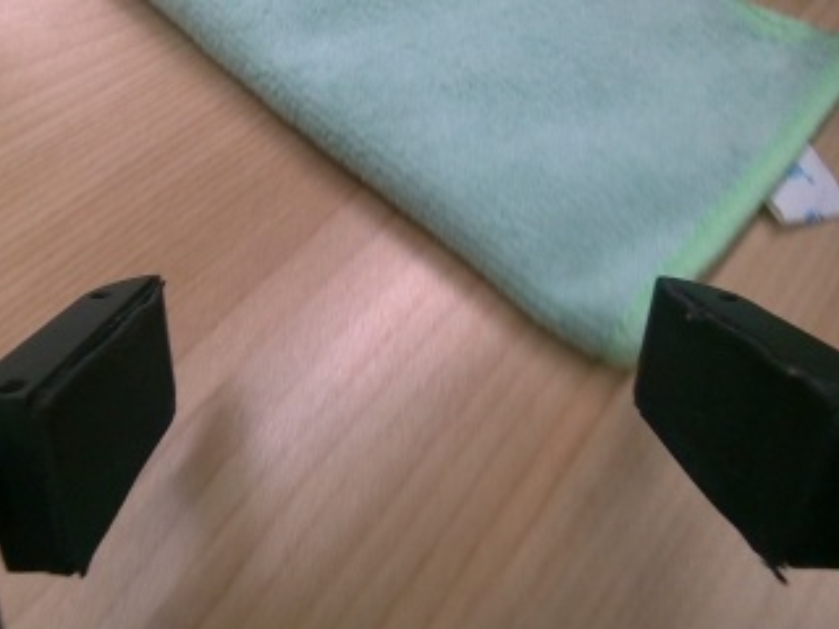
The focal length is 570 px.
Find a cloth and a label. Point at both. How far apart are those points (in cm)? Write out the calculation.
Cloth: pixel (549, 119), depth ≈ 14.3 cm
Label: pixel (806, 190), depth ≈ 13.7 cm
Gap across the image ≈ 6.4 cm
Depth gap = 14.3 - 13.7 = 0.6 cm
Straight-line distance = √(gap across the image² + depth gap²) = √(6.4² + 0.6²) = 6.4 cm
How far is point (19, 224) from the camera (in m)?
0.135
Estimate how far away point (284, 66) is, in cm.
14.8
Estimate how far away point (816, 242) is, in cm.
13.7
